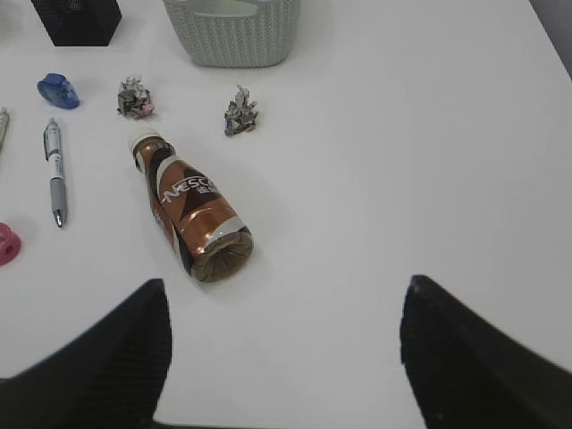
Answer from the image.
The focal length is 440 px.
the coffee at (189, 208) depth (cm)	33.9
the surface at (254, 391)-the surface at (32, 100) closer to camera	surface at (254, 391)
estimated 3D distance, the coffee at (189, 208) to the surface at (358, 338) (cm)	16.2
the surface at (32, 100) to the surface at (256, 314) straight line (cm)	37.3
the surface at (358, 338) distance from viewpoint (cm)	33.3
